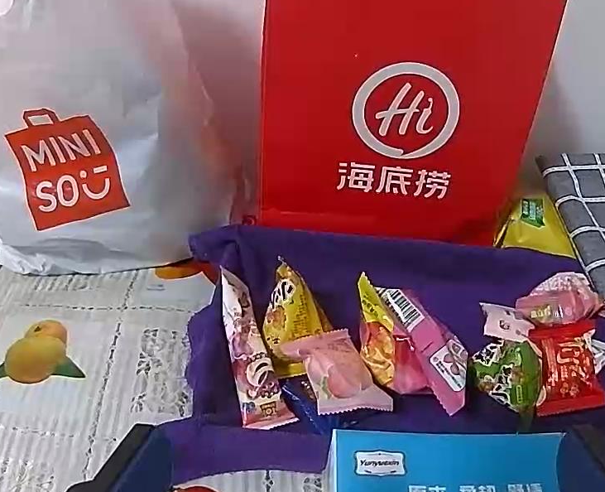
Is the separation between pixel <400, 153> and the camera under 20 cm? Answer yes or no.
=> no
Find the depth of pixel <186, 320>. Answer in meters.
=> Pixel <186, 320> sits about 0.401 m away.
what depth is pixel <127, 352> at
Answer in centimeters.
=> Pixel <127, 352> sits about 37.2 cm away.
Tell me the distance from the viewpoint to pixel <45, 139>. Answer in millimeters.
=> Roughly 352 mm.
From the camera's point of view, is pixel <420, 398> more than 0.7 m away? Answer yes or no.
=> no
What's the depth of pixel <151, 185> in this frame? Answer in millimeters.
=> Pixel <151, 185> sits about 381 mm away.
